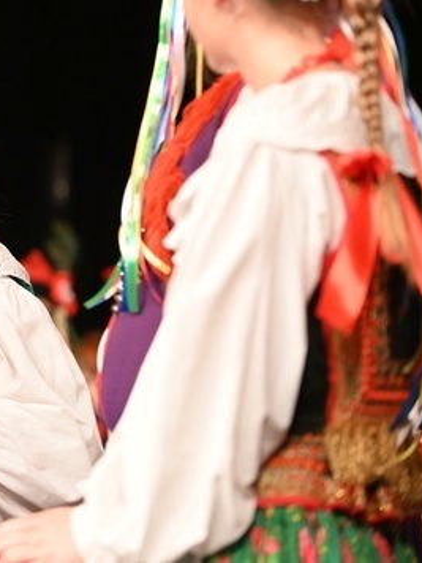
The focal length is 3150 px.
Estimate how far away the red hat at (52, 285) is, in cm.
979.7
